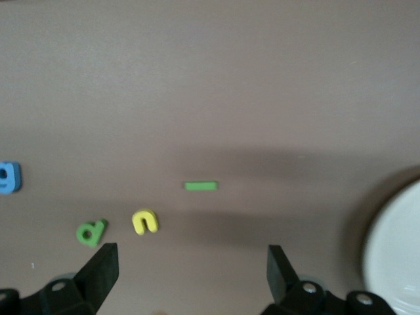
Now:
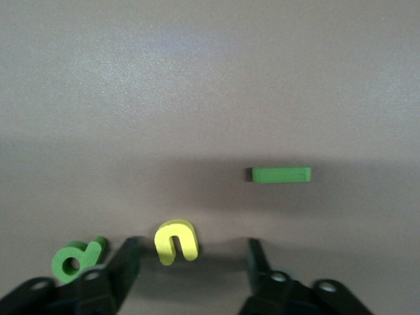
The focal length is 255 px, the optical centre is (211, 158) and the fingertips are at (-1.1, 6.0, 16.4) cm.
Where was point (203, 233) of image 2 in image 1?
[160, 216]
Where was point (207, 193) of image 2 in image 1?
[160, 194]
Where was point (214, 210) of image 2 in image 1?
[165, 203]
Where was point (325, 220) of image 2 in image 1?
[227, 210]
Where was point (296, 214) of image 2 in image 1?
[211, 207]
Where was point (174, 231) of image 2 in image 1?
[143, 215]
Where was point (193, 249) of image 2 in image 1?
[155, 226]
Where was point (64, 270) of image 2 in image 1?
[84, 237]
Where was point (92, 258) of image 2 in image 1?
[99, 230]
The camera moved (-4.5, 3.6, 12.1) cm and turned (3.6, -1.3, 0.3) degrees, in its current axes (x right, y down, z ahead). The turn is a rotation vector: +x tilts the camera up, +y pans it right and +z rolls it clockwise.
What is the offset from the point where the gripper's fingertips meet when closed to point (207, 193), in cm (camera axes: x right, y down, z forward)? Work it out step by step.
Match in image 1: (160, 194)
Lens distortion: small
Corrected for the turn = (160, 194) rotated by (-3.6, 1.3, -0.3) degrees = (166, 211)
Shift in x = 166 - 207 = -41 px
Pixels from centre = 166 - 211 = -45 px
Depth = (focal length * move right - pixels from centre * move ahead) / shift = (255 * (-4.5) - (-45) * 12.1) / (-41) = (-1147.5 - (-544.5)) / (-41) = -603 / (-41) = 14.7 cm
Right of the camera = (x - centre x) * depth / focal length = (207 - 211) * 14.7 / 255 = -0.2 cm
Down from the camera = (y - centre y) * depth / focal length = (193 - 158) * 14.7 / 255 = 2.0 cm
From the fingertips = (right, down, depth) - fingertips = (-0.2, 2.0, 14.7) - (-1.1, 6.0, 16.4) = (0.9, -4.0, -1.7) cm
Would the fingertips close on that exact spot? no
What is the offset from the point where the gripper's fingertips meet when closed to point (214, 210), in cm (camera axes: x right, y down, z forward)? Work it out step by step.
Match in image 1: (165, 203)
Lens distortion: small
Corrected for the turn = (165, 203) rotated by (-3.6, 1.3, -0.3) degrees = (171, 220)
Shift in x = 171 - 214 = -43 px
Pixels from centre = 171 - 211 = -40 px
Depth = (focal length * move right - pixels from centre * move ahead) / shift = (255 * (-4.5) - (-40) * 12.1) / (-43) = (-1147.5 - (-484)) / (-43) = -663.5 / (-43) = 15.4 cm
Right of the camera = (x - centre x) * depth / focal length = (214 - 211) * 15.4 / 255 = 0.2 cm
Down from the camera = (y - centre y) * depth / focal length = (210 - 158) * 15.4 / 255 = 3.1 cm
From the fingertips = (right, down, depth) - fingertips = (0.2, 3.1, 15.4) - (-1.1, 6.0, 16.4) = (1.3, -2.9, -1.0) cm
Would the fingertips close on that exact spot? no
